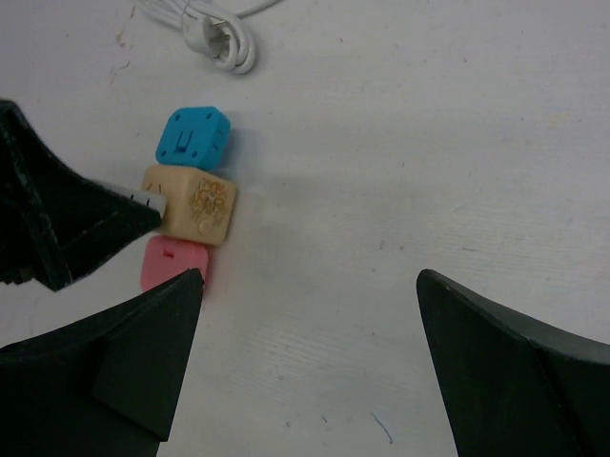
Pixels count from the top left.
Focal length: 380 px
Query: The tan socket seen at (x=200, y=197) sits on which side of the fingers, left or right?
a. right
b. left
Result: b
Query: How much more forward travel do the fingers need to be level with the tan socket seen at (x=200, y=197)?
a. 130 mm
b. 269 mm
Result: a
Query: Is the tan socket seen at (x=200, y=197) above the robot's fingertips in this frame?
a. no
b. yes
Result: b
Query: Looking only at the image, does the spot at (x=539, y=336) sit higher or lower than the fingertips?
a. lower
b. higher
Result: a
